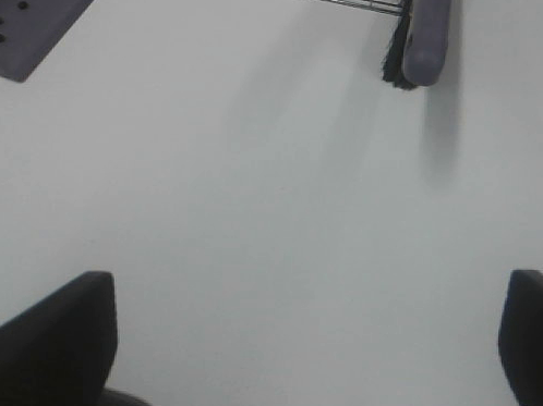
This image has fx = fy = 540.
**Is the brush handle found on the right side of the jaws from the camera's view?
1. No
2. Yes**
2.

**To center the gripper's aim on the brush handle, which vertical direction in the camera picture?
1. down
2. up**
2.

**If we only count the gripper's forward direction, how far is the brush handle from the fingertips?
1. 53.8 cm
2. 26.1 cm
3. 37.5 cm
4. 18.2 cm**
2.

